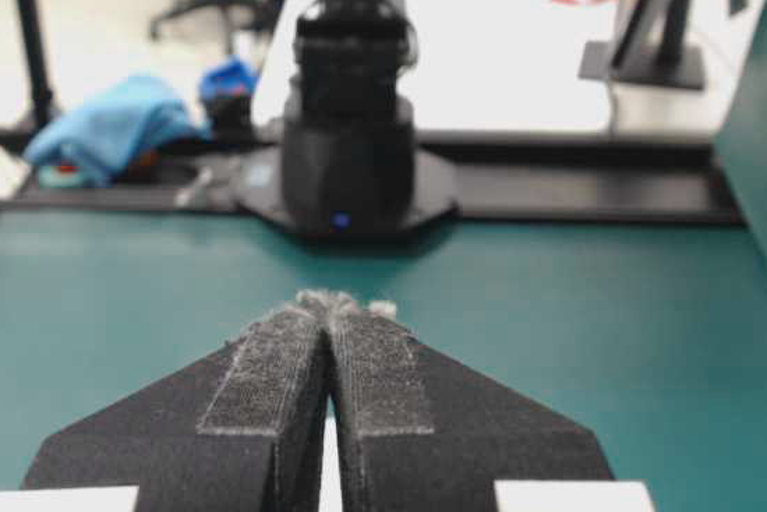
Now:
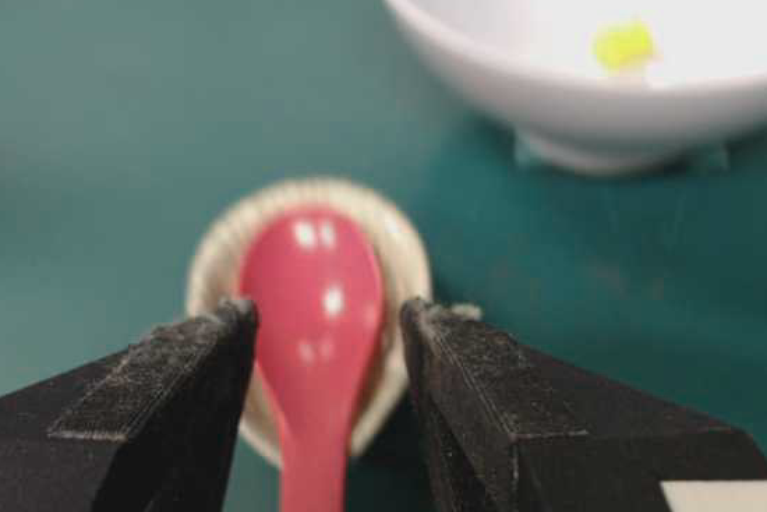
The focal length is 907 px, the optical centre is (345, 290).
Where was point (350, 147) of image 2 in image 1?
out of view
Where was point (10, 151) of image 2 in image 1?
out of view
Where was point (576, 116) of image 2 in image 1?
out of view
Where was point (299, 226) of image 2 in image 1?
out of view
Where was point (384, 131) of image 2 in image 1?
out of view
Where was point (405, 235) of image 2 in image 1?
out of view
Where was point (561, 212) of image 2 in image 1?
out of view
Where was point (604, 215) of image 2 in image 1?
out of view
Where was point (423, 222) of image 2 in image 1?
out of view
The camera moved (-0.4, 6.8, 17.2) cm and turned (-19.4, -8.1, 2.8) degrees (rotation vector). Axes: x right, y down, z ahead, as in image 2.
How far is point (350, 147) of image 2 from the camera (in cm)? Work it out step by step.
In image 1: out of view, so can't triangulate
Depth ≈ 30.6 cm
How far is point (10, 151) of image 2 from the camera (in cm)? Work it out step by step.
In image 1: out of view, so can't triangulate
Depth ≈ 32.3 cm
